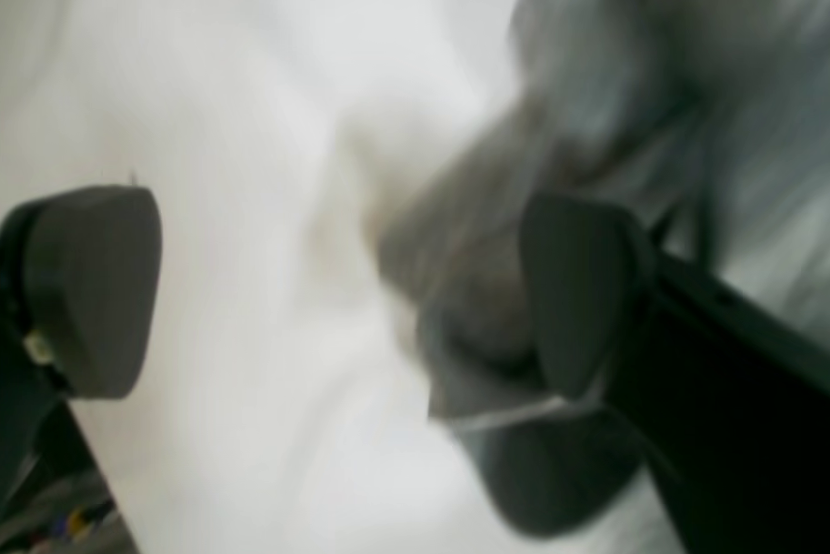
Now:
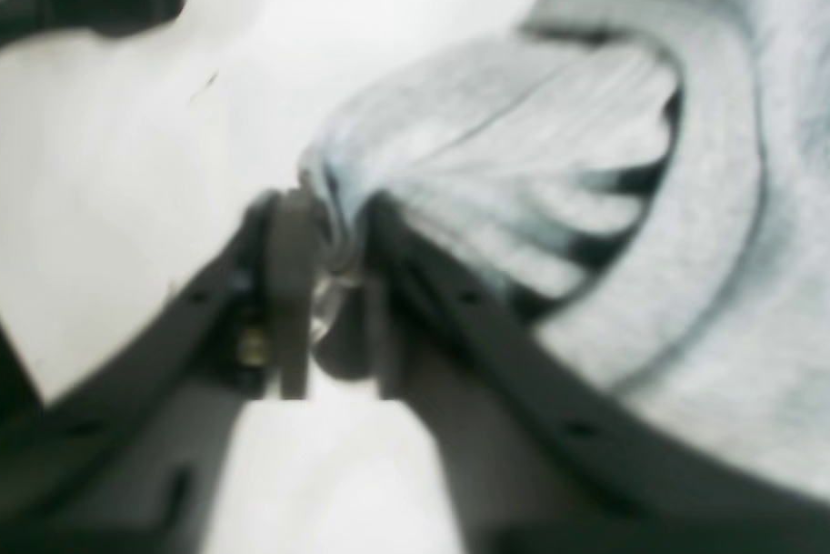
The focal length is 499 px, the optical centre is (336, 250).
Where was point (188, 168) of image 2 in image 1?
[153, 74]
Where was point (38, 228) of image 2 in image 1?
[5, 123]
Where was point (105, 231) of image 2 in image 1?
[70, 129]
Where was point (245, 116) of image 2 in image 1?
[211, 28]
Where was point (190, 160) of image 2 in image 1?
[155, 67]
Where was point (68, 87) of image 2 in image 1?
out of view
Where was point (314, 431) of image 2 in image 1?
[248, 319]
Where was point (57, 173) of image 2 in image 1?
[26, 70]
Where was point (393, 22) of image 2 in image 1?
out of view
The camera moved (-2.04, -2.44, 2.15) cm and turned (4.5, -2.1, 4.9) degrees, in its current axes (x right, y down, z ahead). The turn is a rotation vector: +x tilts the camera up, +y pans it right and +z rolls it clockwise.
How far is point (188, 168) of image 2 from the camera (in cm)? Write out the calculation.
Match in image 1: (153, 74)
Lens distortion: small
With the camera's turn undone = (153, 74) rotated by (-4.5, 2.1, -4.9) degrees = (165, 134)
Shift in y = 134 - 168 = -34 px
Pixels from centre = 134 - 250 = -116 px
Depth = (focal length × move down - pixels from centre × move ahead) / shift = (499 × (-2.44) - (-116) × 2.15) / (-34) = (-1217.56 - (-249.4)) / (-34) = -968.16 / (-34) = 28.5 cm
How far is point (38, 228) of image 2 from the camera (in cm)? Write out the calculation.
Match in image 1: (5, 123)
Lens distortion: small
With the camera's turn undone = (5, 123) rotated by (-4.5, 2.1, -4.9) degrees = (28, 193)
Shift in y = 193 - 228 = -35 px
Pixels from centre = 193 - 250 = -57 px
Depth = (focal length × move down - pixels from centre × move ahead) / shift = (499 × (-2.44) - (-57) × 2.15) / (-35) = (-1217.56 - (-122.55)) / (-35) = -1095.01 / (-35) = 31.3 cm
